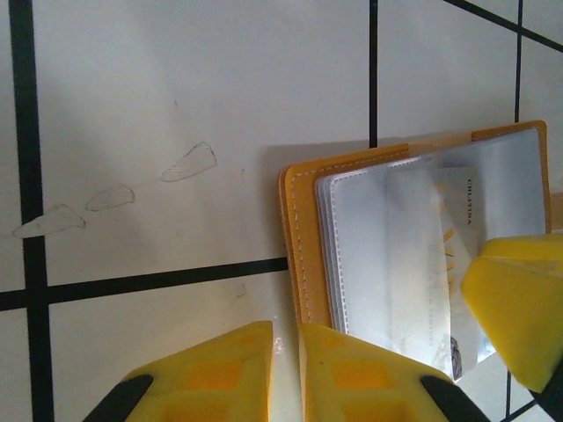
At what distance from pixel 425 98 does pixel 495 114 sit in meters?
0.052

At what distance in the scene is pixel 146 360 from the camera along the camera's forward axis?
8.7cm

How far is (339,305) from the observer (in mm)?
105

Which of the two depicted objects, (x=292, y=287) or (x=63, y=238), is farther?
(x=292, y=287)

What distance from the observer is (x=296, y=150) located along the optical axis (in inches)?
4.19

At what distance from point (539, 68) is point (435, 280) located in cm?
13.9

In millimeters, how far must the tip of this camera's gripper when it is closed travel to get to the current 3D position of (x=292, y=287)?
15

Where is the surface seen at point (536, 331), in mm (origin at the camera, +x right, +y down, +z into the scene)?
(68, 32, 92)

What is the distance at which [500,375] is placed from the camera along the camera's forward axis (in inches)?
6.94

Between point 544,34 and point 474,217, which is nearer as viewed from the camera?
point 474,217

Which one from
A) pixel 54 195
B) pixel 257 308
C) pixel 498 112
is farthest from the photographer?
pixel 498 112

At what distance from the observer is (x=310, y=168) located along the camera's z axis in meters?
0.102

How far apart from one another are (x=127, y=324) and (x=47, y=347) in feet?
0.054

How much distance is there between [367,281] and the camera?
11.0 cm

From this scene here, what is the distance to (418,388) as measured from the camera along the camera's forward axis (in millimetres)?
60

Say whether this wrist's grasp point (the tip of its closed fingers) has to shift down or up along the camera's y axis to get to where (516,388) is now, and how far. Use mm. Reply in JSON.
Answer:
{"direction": "down", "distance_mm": 61}

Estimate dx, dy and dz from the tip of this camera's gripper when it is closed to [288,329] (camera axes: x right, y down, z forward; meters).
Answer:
(0.001, 0.002, 0.015)

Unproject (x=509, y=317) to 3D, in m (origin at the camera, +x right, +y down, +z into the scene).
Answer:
(0.067, 0.030, 0.100)

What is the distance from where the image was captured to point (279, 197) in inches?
4.07

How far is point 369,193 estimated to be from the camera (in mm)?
109

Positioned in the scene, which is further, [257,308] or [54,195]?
[257,308]

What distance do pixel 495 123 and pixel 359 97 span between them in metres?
0.087

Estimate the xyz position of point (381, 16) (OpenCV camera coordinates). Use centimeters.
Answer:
(3.6, -7.0, 12.2)

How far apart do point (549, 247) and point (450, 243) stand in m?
0.036

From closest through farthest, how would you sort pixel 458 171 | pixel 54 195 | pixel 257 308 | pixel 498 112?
pixel 54 195 < pixel 257 308 < pixel 458 171 < pixel 498 112

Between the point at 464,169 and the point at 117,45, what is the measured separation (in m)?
0.126

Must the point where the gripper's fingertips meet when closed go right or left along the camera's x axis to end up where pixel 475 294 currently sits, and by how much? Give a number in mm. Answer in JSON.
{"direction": "right", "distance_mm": 64}
